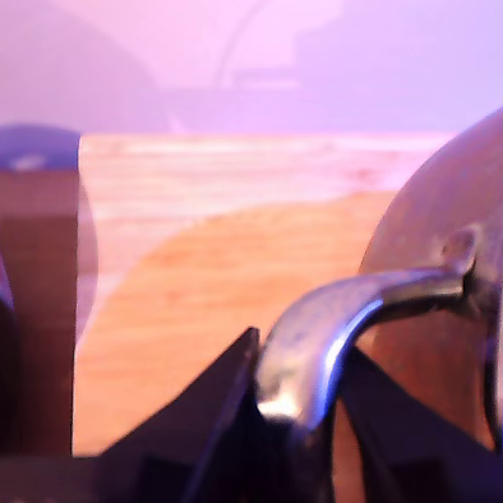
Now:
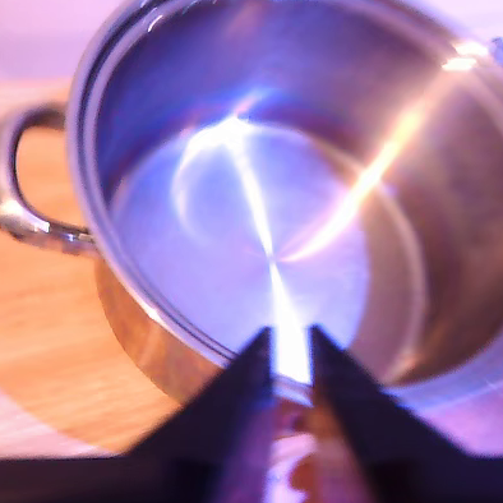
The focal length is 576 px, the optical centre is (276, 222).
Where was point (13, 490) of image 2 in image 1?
on the gripper
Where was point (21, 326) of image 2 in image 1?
hidden
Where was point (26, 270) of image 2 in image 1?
hidden
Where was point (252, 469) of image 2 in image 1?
on the gripper
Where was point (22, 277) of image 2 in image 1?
hidden
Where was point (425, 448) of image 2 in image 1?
on the gripper
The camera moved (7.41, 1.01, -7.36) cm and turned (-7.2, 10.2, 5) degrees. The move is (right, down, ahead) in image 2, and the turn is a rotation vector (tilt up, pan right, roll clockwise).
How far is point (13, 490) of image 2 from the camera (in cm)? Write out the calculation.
Match in image 1: it moves with the camera, so can't triangulate
Depth: about 5.5 cm
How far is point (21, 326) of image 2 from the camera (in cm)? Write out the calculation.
Match in image 1: hidden, so can't triangulate
Depth: about 29.7 cm
